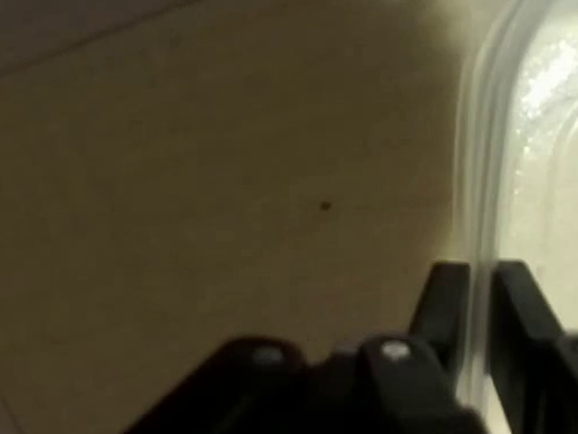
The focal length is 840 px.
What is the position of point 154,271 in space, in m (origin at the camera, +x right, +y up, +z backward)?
(-0.039, -0.016, -0.247)

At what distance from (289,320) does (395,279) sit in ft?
0.111

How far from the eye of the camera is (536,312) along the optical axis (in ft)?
0.465

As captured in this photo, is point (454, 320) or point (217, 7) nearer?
point (454, 320)

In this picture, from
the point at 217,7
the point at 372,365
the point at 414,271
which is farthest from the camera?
the point at 414,271

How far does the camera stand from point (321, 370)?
0.397 feet

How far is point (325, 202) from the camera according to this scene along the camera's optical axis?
240 millimetres

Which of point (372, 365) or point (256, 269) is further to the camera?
point (256, 269)

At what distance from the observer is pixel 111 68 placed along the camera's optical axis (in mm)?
229

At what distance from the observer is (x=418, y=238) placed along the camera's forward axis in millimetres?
243

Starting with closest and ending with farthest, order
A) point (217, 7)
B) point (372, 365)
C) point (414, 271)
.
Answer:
point (372, 365), point (217, 7), point (414, 271)

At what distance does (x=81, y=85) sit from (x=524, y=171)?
0.125 m

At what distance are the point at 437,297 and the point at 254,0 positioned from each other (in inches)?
4.33

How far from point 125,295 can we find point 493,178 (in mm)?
112

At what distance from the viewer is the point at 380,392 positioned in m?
0.114

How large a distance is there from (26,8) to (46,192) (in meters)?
0.050

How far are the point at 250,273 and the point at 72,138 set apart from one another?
0.207ft

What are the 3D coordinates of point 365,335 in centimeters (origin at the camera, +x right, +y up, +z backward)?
(2.3, -3.6, -25.2)

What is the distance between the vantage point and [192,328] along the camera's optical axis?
0.252 metres

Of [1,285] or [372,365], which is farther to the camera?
[1,285]

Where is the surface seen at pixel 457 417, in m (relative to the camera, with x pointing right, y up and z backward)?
(0.021, -0.025, -0.102)

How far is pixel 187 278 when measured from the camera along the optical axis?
247 mm

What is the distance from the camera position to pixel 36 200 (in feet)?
0.789
